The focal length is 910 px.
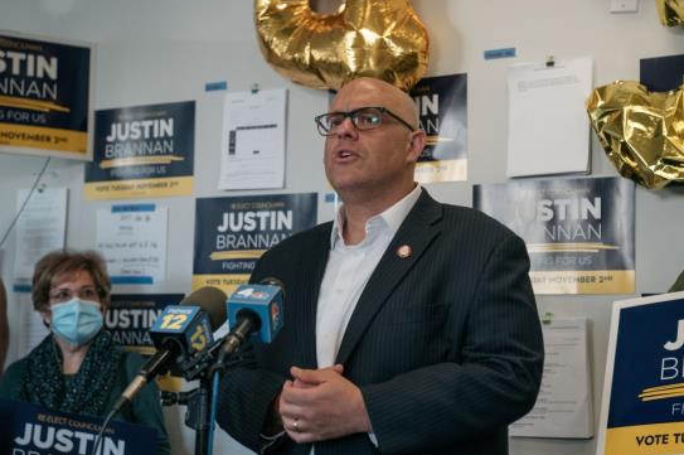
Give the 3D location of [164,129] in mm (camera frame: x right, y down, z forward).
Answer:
(-595, -329, 3054)

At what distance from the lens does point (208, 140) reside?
9.72 feet

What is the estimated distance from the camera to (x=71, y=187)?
323 centimetres

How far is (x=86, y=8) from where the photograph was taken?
128 inches

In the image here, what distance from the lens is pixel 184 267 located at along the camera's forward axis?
9.76ft

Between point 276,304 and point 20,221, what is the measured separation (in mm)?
2127

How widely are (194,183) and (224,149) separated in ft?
0.53

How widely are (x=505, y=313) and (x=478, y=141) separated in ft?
2.97

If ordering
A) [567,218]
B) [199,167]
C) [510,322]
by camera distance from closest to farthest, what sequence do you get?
[510,322] → [567,218] → [199,167]

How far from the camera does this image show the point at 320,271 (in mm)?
1958

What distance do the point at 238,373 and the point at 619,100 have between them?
44.3 inches

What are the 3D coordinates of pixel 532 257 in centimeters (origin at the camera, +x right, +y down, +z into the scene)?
(50, 8, 241)

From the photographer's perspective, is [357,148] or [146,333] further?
[146,333]

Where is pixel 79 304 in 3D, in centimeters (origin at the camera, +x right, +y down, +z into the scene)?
(-78, 23, 270)

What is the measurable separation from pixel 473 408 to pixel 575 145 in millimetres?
974

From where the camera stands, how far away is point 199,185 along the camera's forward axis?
9.72 ft

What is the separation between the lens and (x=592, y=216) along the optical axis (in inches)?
92.0

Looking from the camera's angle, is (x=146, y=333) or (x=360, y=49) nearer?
(x=360, y=49)

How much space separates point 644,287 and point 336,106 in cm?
91

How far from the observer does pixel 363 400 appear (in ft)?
5.34

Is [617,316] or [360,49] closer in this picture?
[617,316]

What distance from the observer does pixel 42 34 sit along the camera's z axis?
3.19 m

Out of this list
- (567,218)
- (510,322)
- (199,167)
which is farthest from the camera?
(199,167)
